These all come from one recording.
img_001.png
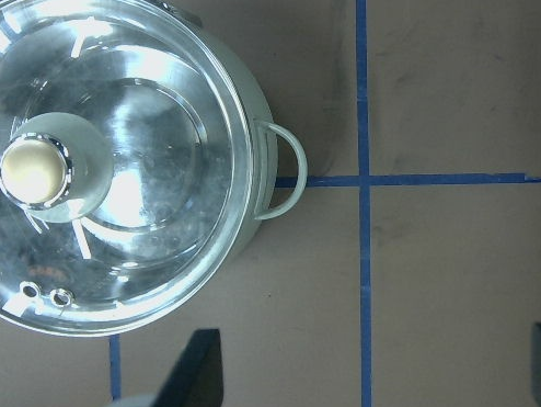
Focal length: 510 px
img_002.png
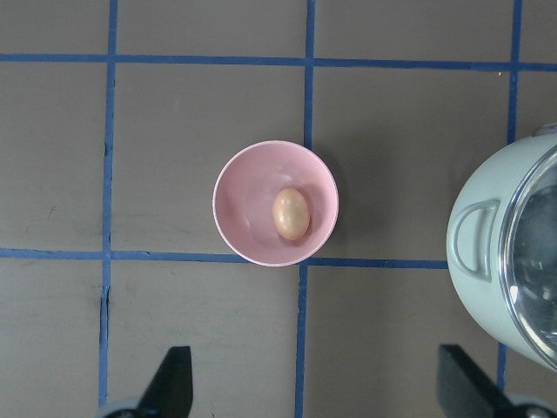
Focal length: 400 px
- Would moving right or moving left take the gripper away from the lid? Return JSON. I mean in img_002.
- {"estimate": "left"}
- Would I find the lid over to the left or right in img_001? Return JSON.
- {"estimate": "left"}
